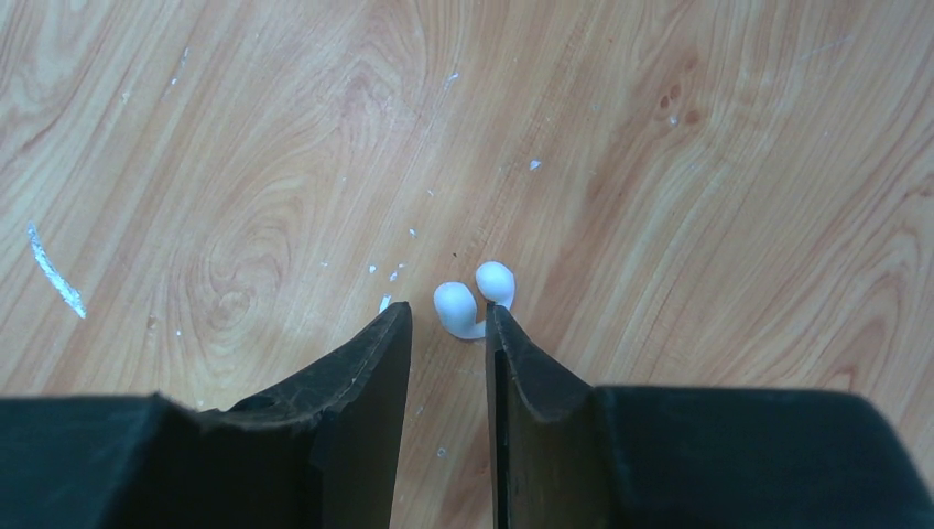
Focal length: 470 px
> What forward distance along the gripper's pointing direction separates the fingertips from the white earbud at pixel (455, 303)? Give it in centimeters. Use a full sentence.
Depth-wise, along the approach, the white earbud at pixel (455, 303) lies in front of the fingers by 0.7 centimeters.
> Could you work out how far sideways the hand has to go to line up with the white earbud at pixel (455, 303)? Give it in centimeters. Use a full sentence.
Measured left/right from the fingertips, the white earbud at pixel (455, 303) sits 0.4 centimeters right.
